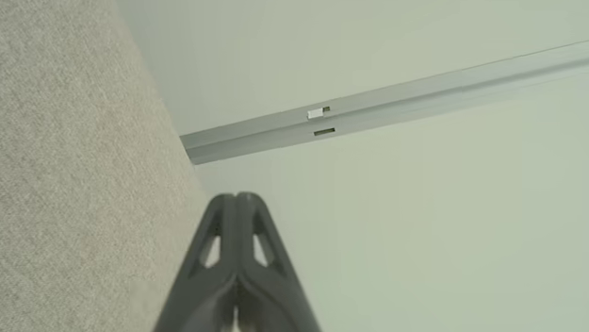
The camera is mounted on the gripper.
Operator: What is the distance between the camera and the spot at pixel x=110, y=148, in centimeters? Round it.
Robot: 28 cm
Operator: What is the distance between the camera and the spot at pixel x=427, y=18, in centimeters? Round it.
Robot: 69 cm
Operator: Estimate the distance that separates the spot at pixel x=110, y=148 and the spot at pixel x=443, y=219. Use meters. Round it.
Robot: 0.76 m
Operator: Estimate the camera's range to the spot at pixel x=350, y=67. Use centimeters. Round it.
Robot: 73 cm
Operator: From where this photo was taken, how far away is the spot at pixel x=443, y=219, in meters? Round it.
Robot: 0.92 m
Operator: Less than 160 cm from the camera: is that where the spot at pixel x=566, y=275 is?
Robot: yes
